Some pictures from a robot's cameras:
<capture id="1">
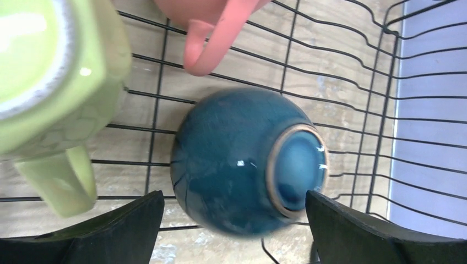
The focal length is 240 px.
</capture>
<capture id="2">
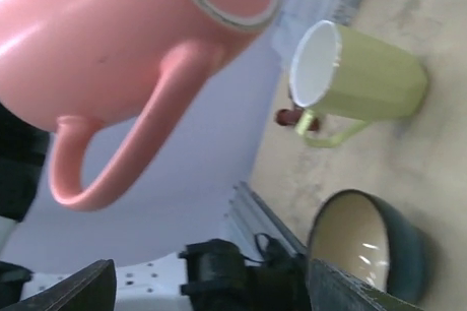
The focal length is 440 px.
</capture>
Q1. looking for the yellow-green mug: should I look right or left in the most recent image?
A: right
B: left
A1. A

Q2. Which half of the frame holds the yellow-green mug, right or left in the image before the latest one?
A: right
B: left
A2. B

